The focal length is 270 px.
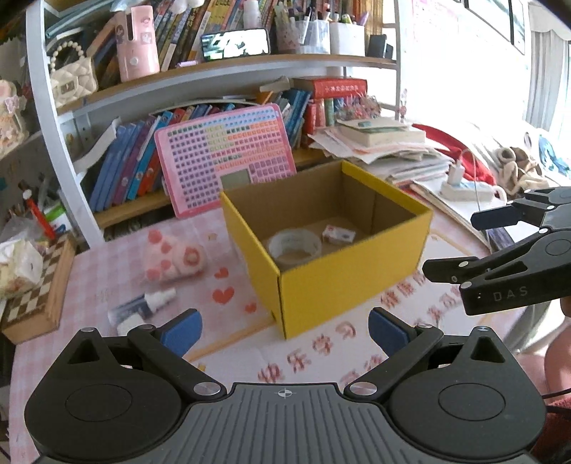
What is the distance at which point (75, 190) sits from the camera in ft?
1.411

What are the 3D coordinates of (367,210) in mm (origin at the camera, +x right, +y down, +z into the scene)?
(144, -65, 459)

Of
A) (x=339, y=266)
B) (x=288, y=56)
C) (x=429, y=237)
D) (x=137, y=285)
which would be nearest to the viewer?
(x=339, y=266)

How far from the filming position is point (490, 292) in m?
0.110

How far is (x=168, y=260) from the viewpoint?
1.246 ft

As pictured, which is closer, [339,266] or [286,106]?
[339,266]

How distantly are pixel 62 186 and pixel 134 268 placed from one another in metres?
0.252

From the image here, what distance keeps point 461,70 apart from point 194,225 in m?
1.755

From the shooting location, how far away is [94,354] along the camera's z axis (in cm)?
7.0

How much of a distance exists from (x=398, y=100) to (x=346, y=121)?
7.77 inches

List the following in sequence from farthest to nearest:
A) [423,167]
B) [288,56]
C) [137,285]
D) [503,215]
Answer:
1. [423,167]
2. [288,56]
3. [137,285]
4. [503,215]

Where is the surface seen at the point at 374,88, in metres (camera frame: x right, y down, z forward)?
(0.353, -0.638, 0.901)

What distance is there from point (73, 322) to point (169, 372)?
0.449 metres

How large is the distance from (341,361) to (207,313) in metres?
0.195

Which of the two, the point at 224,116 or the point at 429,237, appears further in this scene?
the point at 224,116

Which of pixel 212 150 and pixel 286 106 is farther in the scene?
pixel 286 106

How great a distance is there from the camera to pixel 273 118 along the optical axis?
61.4cm

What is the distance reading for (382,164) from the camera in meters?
0.594

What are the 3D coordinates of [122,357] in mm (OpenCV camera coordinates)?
(-60, 41, 79)

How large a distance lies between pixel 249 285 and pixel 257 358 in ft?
0.414

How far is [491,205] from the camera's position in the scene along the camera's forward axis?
0.535 meters

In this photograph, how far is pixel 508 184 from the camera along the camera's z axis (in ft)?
3.886

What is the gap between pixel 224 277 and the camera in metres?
0.419
